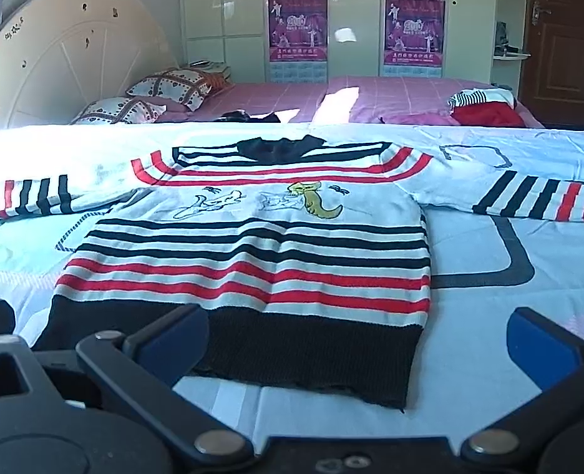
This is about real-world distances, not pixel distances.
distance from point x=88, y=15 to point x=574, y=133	194 centimetres
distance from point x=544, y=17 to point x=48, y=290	360 centimetres
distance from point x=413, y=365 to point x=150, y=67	248 centimetres
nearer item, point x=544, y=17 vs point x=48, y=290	point x=48, y=290
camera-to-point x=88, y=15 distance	177 centimetres
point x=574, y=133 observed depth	82 centimetres
